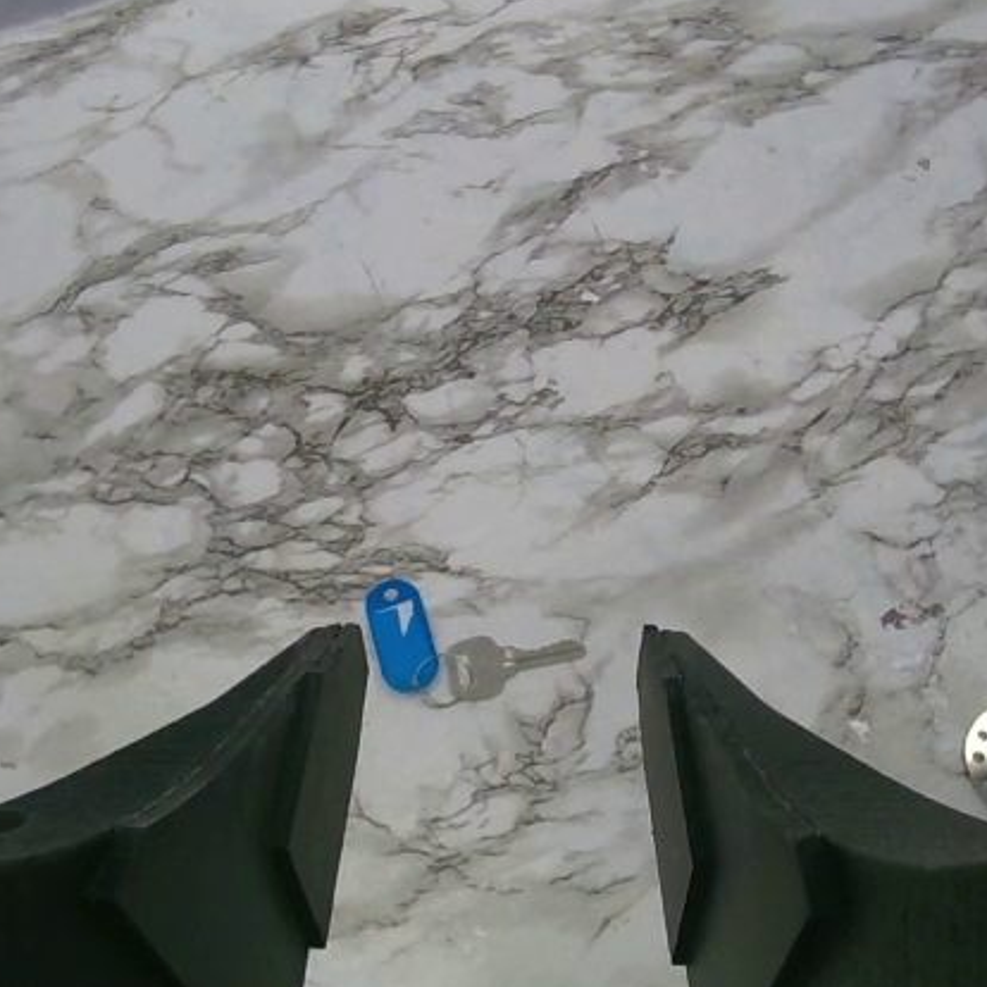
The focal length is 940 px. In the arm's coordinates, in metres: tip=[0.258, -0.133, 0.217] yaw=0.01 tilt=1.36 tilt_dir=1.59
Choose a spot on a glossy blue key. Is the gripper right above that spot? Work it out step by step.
Glossy blue key: pixel (394, 606)
Going straight down, the gripper lands at: (549, 855)
Error right in the image ≈ -0.060 m
Error up in the image ≈ 0.093 m
Image right, in the arm's axes = (cos(yaw), sin(yaw)) = (cos(0.01), sin(0.01)) = (1.000, 0.010)
Image up, in the arm's axes = (-sin(yaw), cos(yaw)) = (-0.010, 1.000)
Move = error right × image right + error up × image up = -0.060 × (1.000, 0.010) + 0.093 × (-0.010, 1.000) = (-0.061, 0.092) m
New position = tip + move = (0.258, -0.133) + (-0.061, 0.092) = (0.197, -0.041) m
Distance to move = √((-0.061)² + 0.092²) = 0.110 m
Lined up (within 0.02 m)? 0.110 ≥ 0.02, so no
